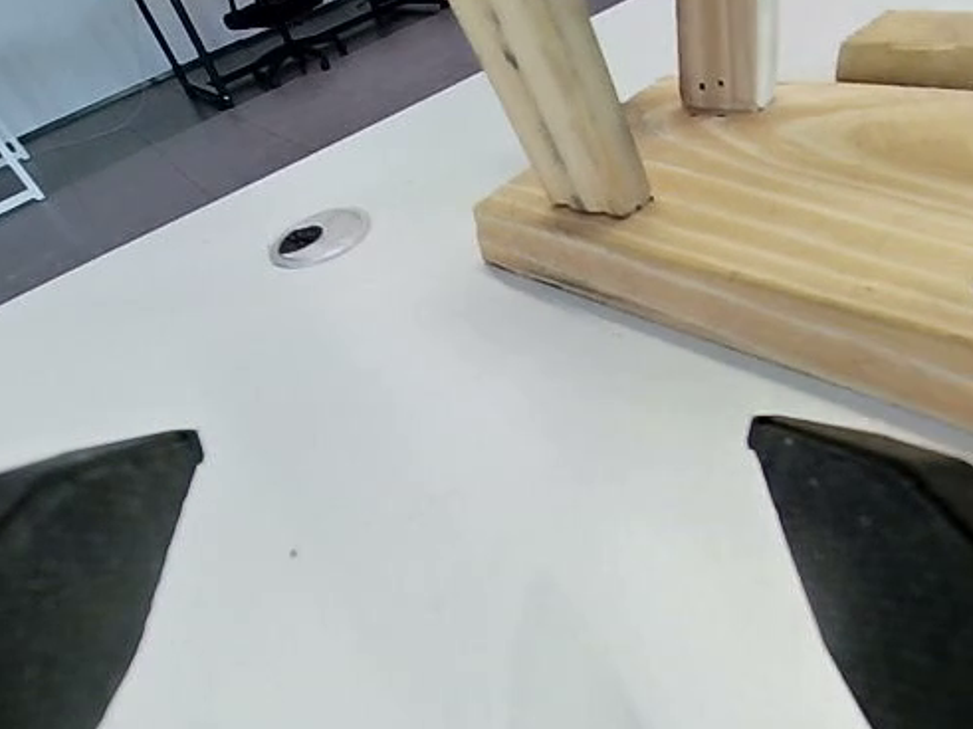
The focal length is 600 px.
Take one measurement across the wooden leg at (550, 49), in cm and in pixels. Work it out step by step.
Actual size ~ 3.8 cm
Edge pixels: (489, 75), (591, 32)
Apparent size = sqrt((591 - 489)**2 + (75 - 32)**2) = 111 px
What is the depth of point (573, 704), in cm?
14.9
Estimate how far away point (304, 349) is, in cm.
28.6
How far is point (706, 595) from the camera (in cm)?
16.2
